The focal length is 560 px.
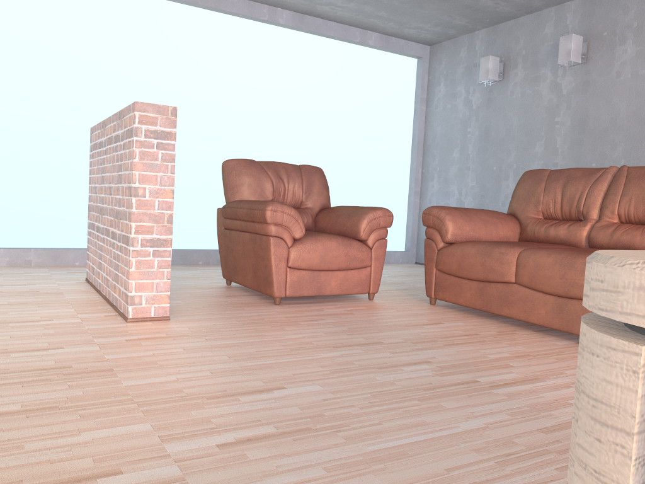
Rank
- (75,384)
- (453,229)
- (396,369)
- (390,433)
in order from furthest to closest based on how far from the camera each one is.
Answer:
(453,229) → (396,369) → (75,384) → (390,433)

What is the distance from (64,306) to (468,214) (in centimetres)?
250

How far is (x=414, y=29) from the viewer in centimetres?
577

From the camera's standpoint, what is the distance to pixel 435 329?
2.93 m

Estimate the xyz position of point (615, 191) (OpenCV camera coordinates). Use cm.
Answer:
(175, -30, 334)

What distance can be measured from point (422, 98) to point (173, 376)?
202 inches

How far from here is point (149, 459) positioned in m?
1.31

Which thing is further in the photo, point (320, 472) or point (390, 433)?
point (390, 433)

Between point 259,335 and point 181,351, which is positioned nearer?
point 181,351

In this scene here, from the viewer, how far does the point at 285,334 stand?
2.64 metres

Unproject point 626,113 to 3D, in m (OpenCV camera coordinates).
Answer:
(2.36, -1.00, 4.34)

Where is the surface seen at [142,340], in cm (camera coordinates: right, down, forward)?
(-77, 42, 238)

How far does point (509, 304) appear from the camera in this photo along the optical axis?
311cm

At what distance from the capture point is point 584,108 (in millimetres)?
4644

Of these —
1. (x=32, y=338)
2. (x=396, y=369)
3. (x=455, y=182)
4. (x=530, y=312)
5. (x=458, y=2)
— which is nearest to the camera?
(x=396, y=369)

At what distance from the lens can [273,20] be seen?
5324mm

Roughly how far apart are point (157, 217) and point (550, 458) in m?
2.02

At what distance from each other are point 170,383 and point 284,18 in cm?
440

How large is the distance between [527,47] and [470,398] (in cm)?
425

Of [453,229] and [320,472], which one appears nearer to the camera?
[320,472]

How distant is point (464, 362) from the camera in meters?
2.33

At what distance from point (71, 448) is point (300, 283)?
7.00ft

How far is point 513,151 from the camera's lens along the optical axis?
17.3 ft
